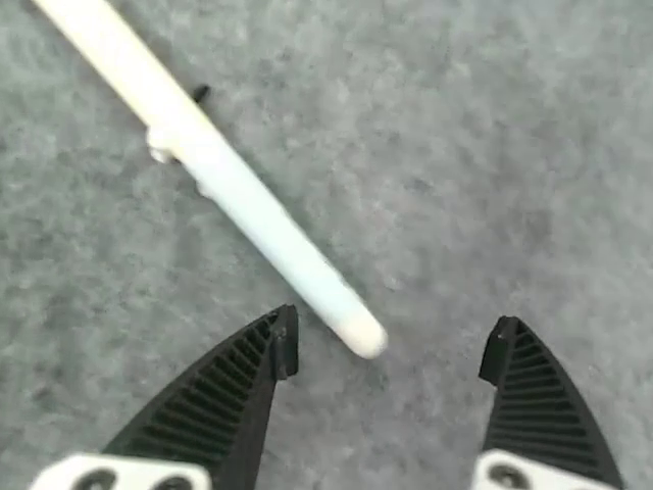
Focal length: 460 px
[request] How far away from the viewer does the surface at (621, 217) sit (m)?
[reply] 0.15
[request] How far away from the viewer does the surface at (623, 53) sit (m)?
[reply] 0.15
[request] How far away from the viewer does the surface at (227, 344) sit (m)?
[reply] 0.11
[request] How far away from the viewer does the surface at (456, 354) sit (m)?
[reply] 0.15
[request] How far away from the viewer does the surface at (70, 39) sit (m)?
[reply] 0.11
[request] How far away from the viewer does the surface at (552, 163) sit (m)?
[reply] 0.15
